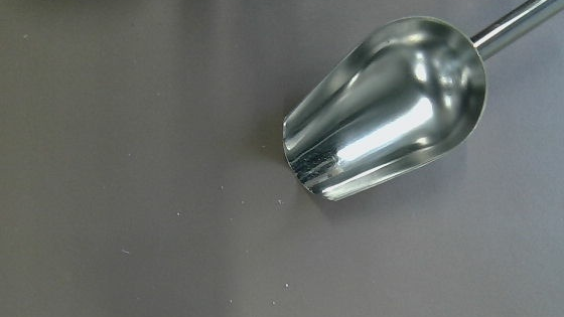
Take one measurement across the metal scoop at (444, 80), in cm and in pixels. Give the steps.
Real size ~ 8.8 cm
Edge pixels: (394, 22), (479, 119)
Size in pixels = sqrt((479 - 394)**2 + (119 - 22)**2) = 129 px
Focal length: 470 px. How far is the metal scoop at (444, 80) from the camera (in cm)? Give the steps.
Depth = focal length * real size / size in pixels = 470 * 8.8 / 129 = 32.1 cm
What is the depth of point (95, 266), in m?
0.341
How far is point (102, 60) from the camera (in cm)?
34.4
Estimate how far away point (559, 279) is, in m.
0.360
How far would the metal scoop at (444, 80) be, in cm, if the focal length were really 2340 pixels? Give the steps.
Depth = focal length * real size / size in pixels = 2340 * 8.8 / 129 = 159.6 cm
